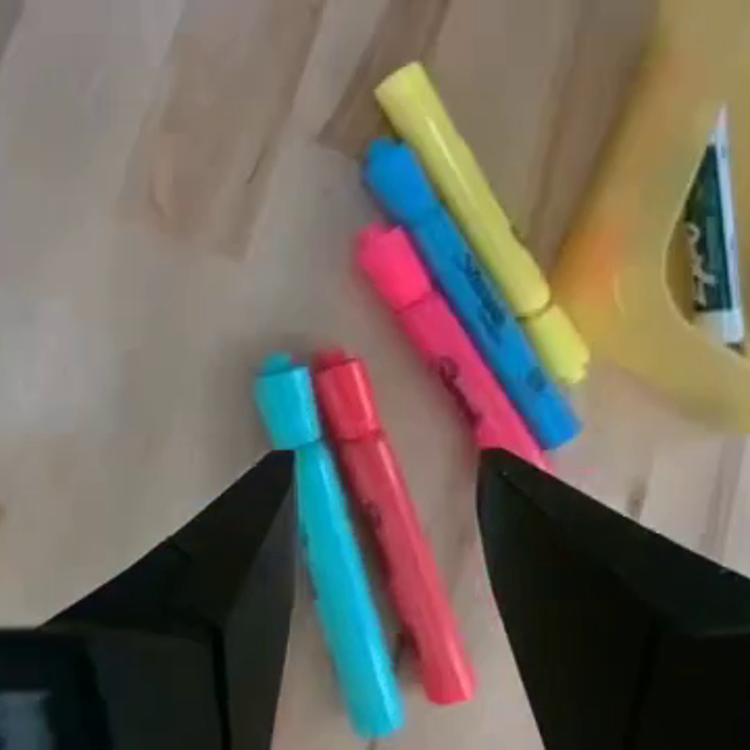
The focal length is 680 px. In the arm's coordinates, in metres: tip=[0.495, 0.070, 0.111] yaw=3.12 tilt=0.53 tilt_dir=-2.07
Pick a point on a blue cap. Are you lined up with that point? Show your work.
Blue cap: pixel (286, 398)
Where the gripper would land: (274, 466)
Error right in the image ≈ 0.002 m
Error up in the image ≈ 0.021 m
Image right, in the arm's axes = (cos(yaw), sin(yaw)) = (cos(3.12), sin(3.12)) = (-1.000, 0.022)
Image up, in the arm's axes = (-sin(yaw), cos(yaw)) = (-0.022, -1.000)
Move = error right × image right + error up × image up = 0.002 × (-1.000, 0.022) + 0.021 × (-0.022, -1.000) = (-0.002, -0.021) m
Target = tip + move = (0.495, 0.070) + (-0.002, -0.021) = (0.493, 0.049) m
Distance to move = √((-0.002)² + (-0.021)²) = 0.021 m
Lined up (within 0.02 m)? 0.021 ≥ 0.02, so no
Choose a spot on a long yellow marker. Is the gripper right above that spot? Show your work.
Long yellow marker: pixel (407, 94)
Where the gripper would land: (274, 466)
Error right in the image ≈ 0.039 m
Error up in the image ≈ 0.123 m
Image right, in the arm's axes = (cos(yaw), sin(yaw)) = (cos(3.12), sin(3.12)) = (-1.000, 0.022)
Image up, in the arm's axes = (-sin(yaw), cos(yaw)) = (-0.022, -1.000)
Move = error right × image right + error up × image up = 0.039 × (-1.000, 0.022) + 0.123 × (-0.022, -1.000) = (-0.042, -0.122) m
Target = tip + move = (0.495, 0.070) + (-0.042, -0.122) = (0.453, -0.052) m
Distance to move = √((-0.042)² + (-0.122)²) = 0.129 m
Lined up (within 0.02 m)? 0.129 ≥ 0.02, so no
